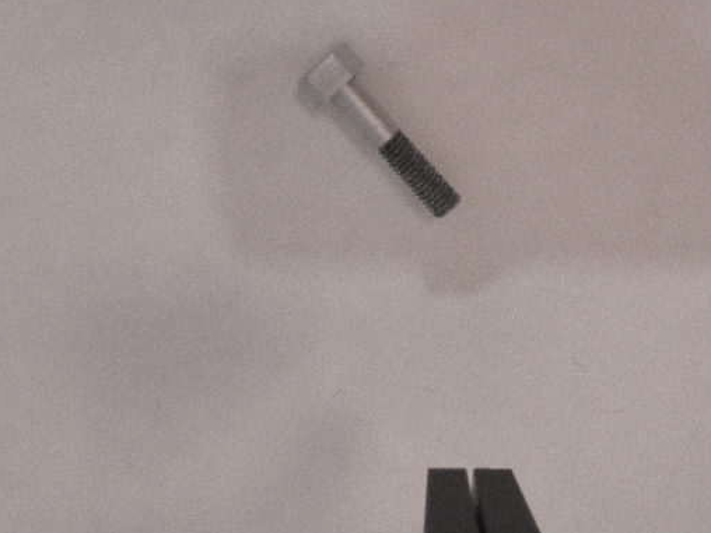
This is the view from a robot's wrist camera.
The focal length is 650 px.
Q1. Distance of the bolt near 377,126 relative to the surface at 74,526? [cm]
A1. Approx. 17.6 cm.

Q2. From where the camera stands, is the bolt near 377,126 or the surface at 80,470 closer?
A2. The bolt near 377,126.

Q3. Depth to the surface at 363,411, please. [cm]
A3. Approx. 21.7 cm.

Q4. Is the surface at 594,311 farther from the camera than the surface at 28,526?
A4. No.

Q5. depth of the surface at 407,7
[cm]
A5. Approx. 17.6 cm.

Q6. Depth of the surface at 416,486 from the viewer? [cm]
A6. Approx. 22.6 cm.

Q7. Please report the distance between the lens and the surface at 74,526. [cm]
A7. Approx. 23.6 cm.

